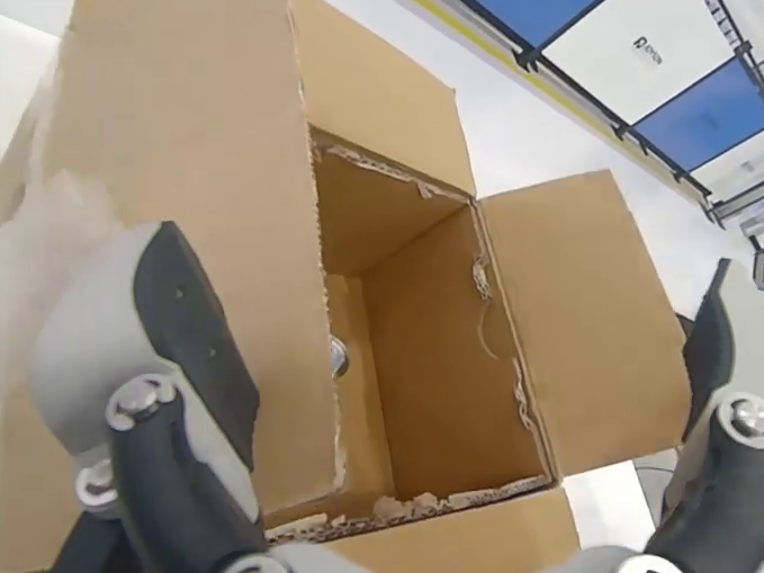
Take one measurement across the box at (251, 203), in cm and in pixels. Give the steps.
Real size ≈ 37.8 cm
Edge pixels: (59, 50), (586, 469)
Size in pixels = √((586 − 59)² + (469 − 50)²) = 673 px
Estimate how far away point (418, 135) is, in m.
0.43
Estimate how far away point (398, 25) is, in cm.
237.5
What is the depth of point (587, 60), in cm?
360.7
